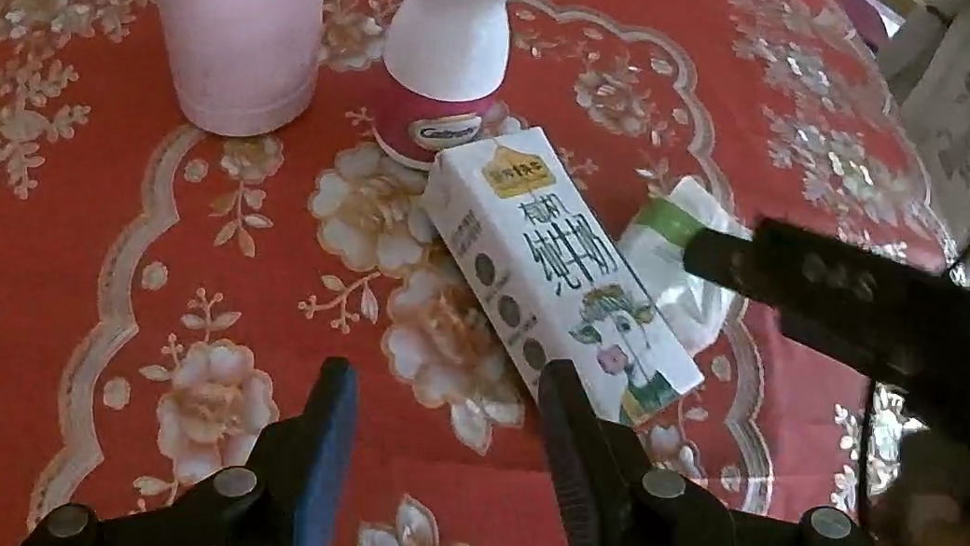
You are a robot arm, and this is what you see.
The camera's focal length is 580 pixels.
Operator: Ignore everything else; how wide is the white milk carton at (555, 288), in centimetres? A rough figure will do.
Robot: around 5 cm
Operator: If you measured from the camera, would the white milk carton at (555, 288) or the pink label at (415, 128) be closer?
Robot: the white milk carton
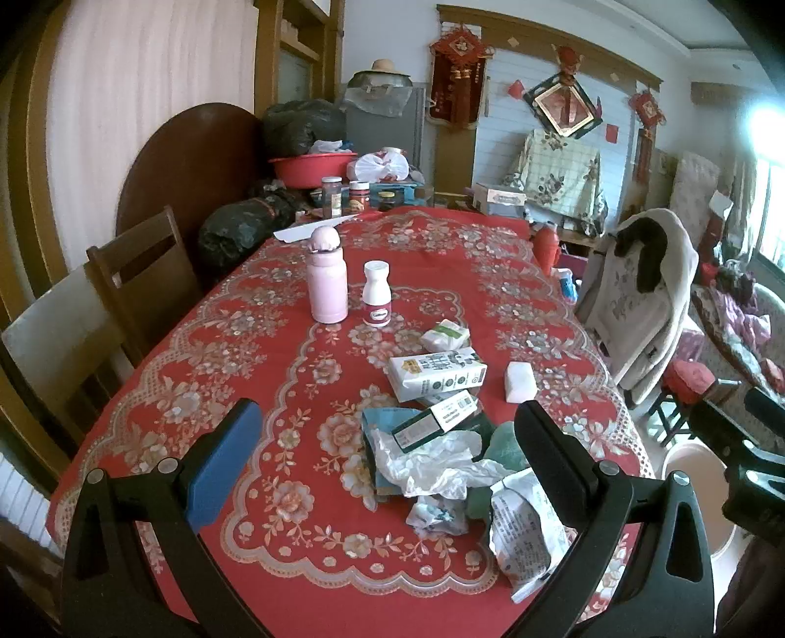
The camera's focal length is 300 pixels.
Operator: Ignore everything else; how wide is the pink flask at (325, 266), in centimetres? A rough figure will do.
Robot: around 7 cm
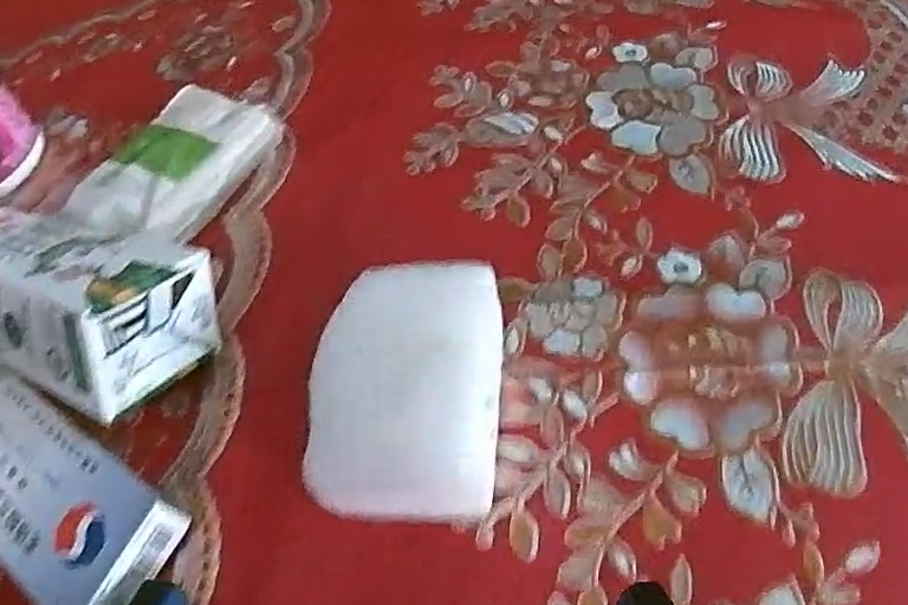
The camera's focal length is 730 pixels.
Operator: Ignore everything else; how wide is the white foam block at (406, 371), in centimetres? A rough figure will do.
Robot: around 4 cm
